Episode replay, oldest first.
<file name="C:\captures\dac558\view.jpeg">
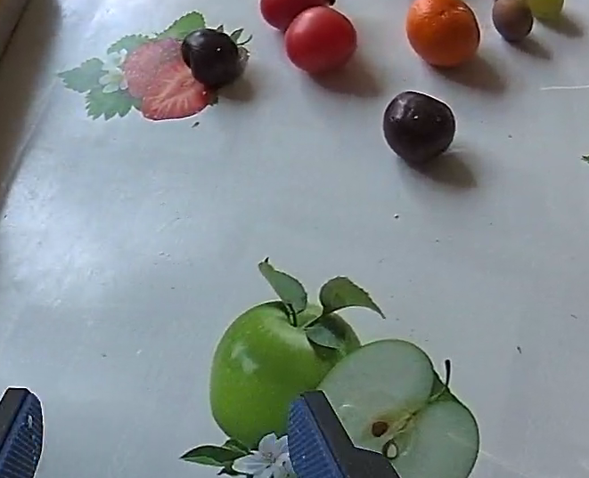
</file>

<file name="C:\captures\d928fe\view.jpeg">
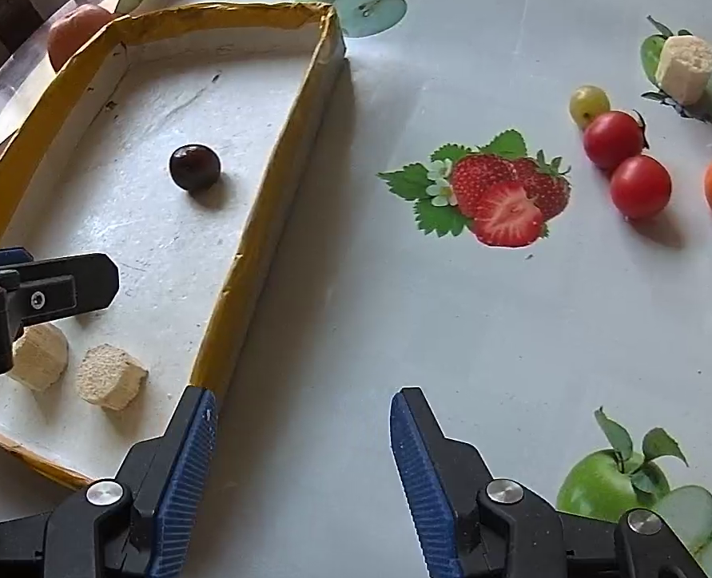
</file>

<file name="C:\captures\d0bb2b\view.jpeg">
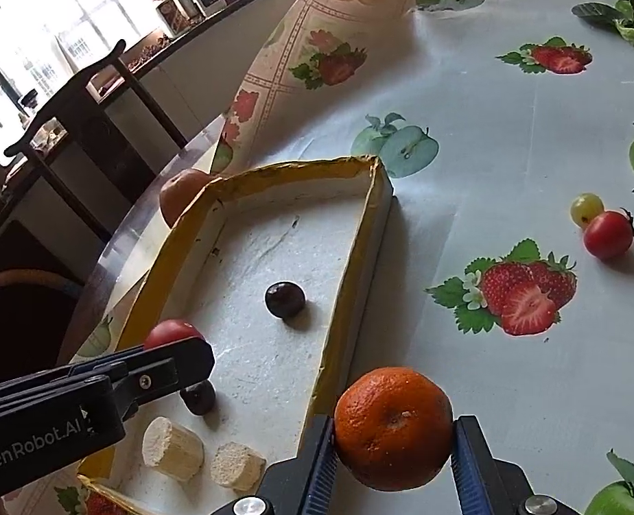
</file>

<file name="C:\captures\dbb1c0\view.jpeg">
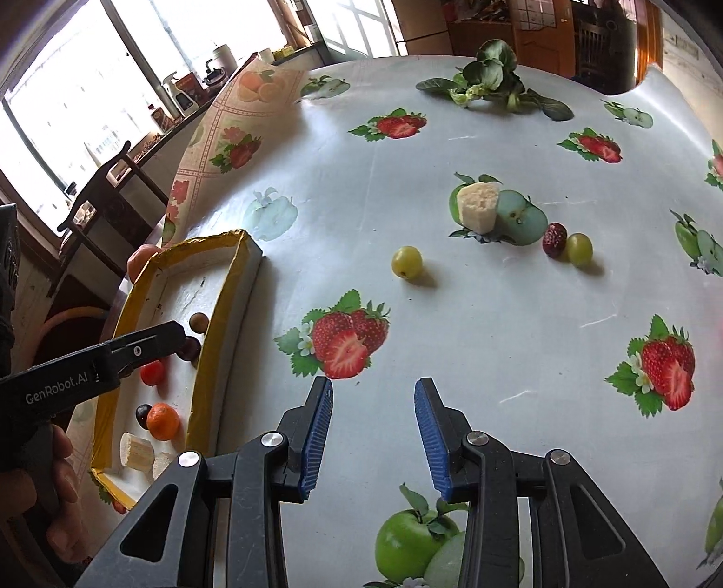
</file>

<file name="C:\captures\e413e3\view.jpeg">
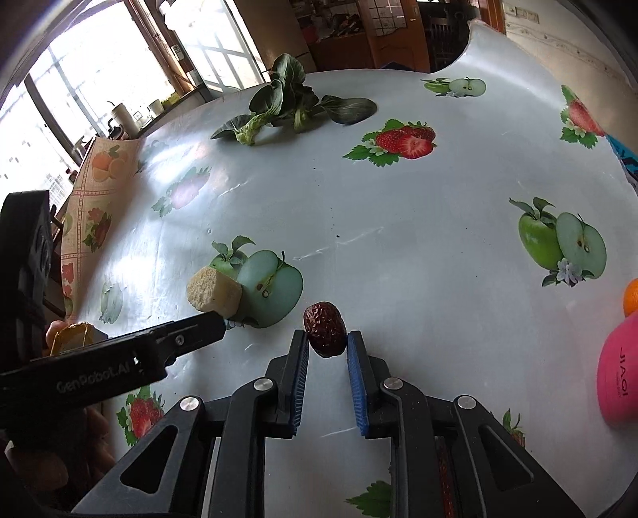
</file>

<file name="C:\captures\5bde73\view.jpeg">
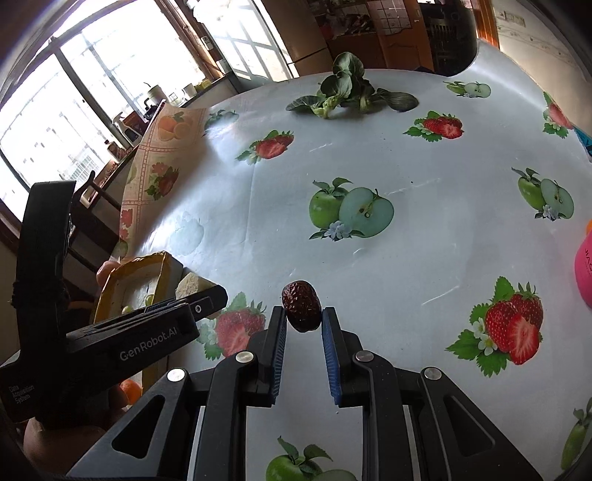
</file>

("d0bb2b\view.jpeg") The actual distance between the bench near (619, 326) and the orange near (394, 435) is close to 17.4 cm.
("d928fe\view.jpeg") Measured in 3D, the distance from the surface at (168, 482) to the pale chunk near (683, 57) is 30.7 cm.
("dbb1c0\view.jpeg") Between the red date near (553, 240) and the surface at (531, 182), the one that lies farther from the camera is the surface at (531, 182).
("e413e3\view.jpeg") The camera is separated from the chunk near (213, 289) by 14.9 cm.
